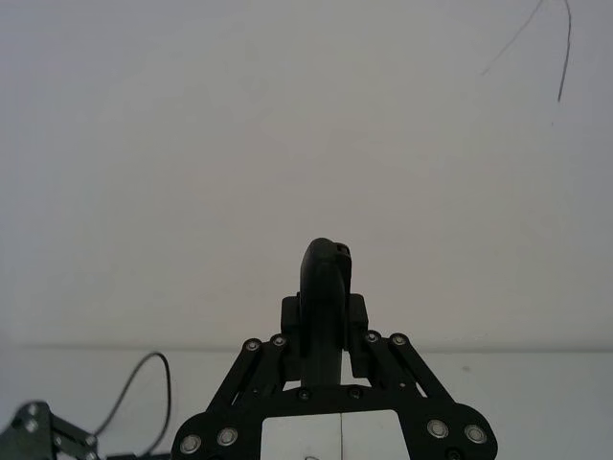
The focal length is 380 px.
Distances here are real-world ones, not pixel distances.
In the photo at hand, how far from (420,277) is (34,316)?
59.6cm

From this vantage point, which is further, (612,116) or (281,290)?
(281,290)

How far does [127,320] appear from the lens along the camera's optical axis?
58.0 cm

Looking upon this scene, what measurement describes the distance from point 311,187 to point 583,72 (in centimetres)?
30.9

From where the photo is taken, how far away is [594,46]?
0.376 metres

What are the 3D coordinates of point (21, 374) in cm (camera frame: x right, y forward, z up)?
(-38.5, 50.9, -19.6)

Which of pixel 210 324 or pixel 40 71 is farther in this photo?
pixel 210 324

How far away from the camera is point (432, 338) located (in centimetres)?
48.8

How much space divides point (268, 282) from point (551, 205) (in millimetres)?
362

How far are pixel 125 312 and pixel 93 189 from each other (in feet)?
0.651

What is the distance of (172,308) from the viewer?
1.856 feet

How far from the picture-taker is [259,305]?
55.3 centimetres

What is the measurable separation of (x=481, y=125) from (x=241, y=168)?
28.1 centimetres

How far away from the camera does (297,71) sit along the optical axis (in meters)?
0.417

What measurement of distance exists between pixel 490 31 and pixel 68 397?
64.0cm

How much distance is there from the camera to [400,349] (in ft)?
0.468

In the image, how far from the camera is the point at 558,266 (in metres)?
0.445

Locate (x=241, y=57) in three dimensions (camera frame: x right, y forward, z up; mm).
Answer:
(-70, 416, 191)

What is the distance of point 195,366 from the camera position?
0.489 m

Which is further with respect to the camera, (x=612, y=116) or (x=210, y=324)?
(x=210, y=324)

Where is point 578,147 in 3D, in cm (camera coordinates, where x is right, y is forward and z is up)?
(29.4, 40.0, 8.9)
